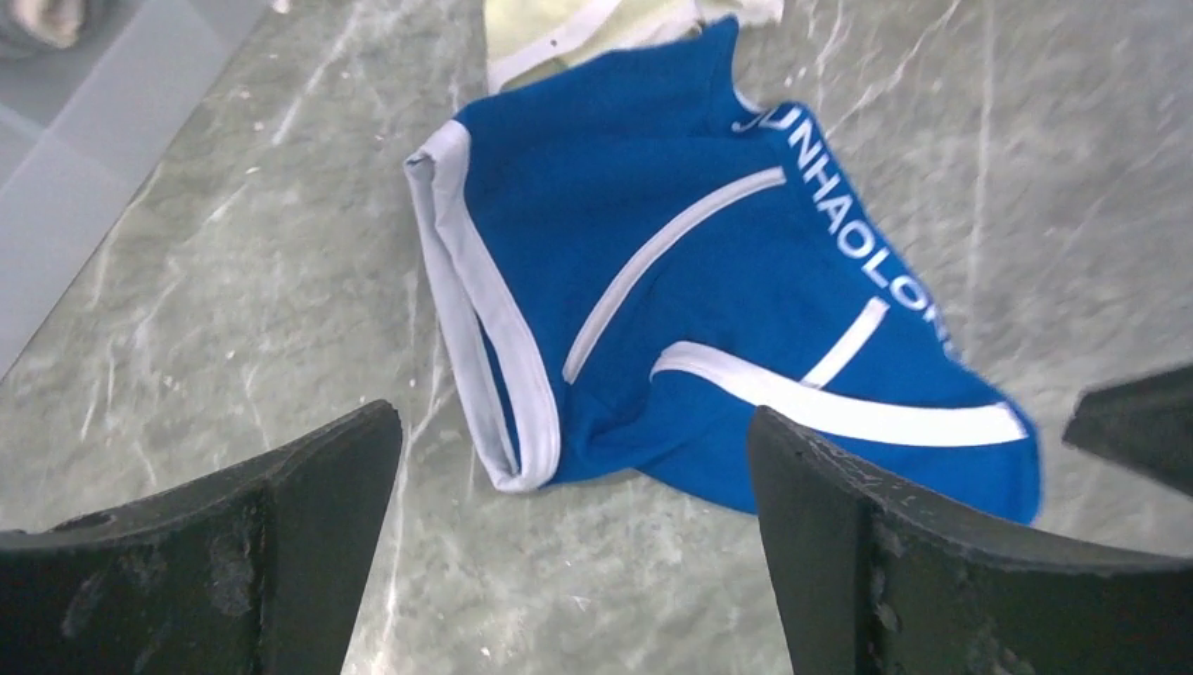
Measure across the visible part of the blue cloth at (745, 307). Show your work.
True size ≈ 23.5 cm
Endpoints: (460, 390), (902, 263)
Apparent size = sqrt((902 - 460)^2 + (390 - 263)^2) = 460 px
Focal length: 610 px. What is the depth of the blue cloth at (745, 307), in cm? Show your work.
Depth = focal length * true size / apparent size = 610 * 23.5 / 460 = 31.2 cm
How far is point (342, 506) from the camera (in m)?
0.115
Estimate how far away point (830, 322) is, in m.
0.303
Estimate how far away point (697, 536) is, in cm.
29.6
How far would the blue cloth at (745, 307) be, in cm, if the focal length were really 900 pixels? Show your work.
Depth = focal length * true size / apparent size = 900 * 23.5 / 460 = 46.0 cm
